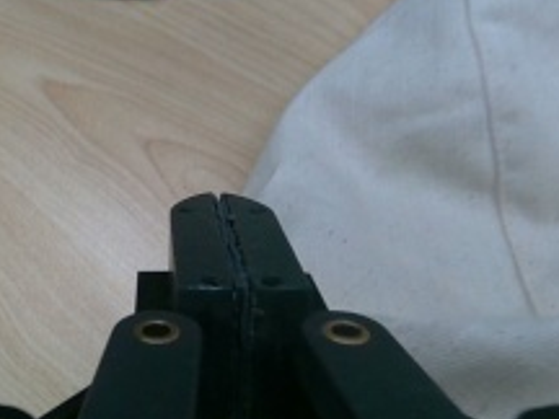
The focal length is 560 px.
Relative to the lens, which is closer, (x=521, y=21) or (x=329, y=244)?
(x=329, y=244)

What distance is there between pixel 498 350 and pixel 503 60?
90mm

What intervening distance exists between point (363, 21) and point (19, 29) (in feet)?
0.479

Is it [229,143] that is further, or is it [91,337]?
[229,143]

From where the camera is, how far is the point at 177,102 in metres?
0.208

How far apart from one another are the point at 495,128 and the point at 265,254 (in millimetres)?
105

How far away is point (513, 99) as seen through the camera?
0.172 metres

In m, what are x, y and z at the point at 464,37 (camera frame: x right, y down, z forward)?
(0.054, -0.052, 0.181)

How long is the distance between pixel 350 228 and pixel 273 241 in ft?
0.235

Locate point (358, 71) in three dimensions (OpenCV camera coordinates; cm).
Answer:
(2.4, -4.4, 18.4)

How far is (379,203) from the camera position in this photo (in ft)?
0.555

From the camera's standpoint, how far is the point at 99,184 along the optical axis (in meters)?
0.188

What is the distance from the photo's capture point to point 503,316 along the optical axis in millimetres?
138

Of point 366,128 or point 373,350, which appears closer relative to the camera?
point 373,350

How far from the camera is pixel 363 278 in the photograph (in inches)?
6.15

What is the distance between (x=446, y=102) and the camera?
0.175m

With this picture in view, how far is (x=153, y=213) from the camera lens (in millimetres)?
182

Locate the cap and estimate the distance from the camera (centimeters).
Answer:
[531, 112], 17.1 centimeters
